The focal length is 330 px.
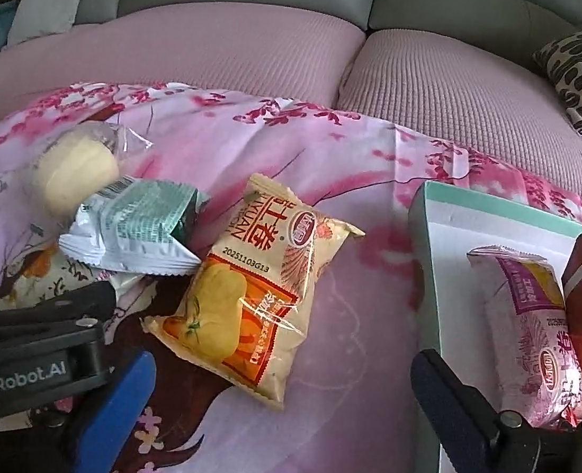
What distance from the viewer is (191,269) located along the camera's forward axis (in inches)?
5.45

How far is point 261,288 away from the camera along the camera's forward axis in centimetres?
12.9

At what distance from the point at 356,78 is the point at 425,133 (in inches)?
6.53

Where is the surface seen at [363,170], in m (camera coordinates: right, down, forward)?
(0.050, -0.046, 0.221)

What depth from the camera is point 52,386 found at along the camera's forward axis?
0.062 metres

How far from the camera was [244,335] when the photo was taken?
11.8cm

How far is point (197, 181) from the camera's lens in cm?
20.5

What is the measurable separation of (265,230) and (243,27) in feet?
1.719

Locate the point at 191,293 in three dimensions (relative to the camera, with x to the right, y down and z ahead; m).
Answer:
(-0.040, 0.023, 0.127)

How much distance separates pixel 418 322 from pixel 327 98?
319mm

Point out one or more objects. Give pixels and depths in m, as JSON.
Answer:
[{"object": "pink-and-white packet", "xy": [525, 333], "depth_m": 0.112}, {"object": "orange-and-yellow packet", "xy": [254, 291], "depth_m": 0.127}, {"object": "teal-rimmed tray", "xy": [427, 286], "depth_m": 0.137}]

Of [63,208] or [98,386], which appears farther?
[63,208]

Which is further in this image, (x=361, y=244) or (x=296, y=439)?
(x=361, y=244)

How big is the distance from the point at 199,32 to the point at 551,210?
0.567 metres

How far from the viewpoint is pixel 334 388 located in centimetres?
12.9

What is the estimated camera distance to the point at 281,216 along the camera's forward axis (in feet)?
0.467

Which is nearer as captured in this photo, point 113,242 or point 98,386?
point 98,386

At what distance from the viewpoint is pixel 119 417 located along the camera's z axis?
7.3 cm
